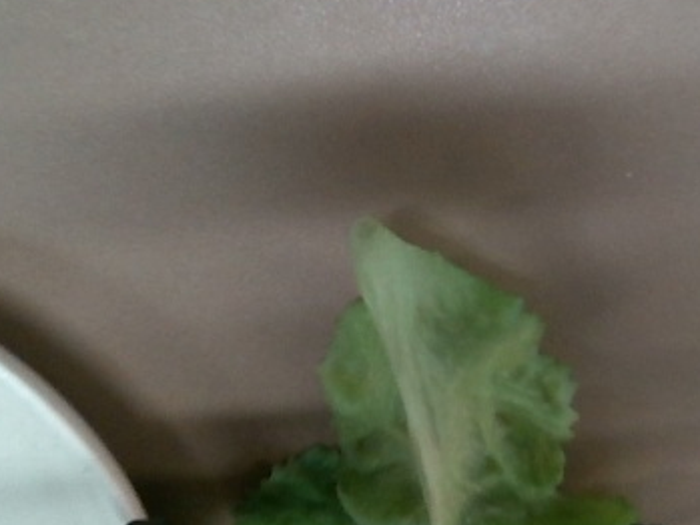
Q1. Compute the depth of the spot at (x=498, y=503) in camera coordinates. No need to be exact.
A1. 185 millimetres.

Q2. Compute the depth of the spot at (x=406, y=181) in camera coordinates. No need to be exact.
A2. 186 millimetres.

Q3. Compute the depth of the spot at (x=632, y=25) in camera coordinates. No need to be exact.
A3. 169 millimetres.

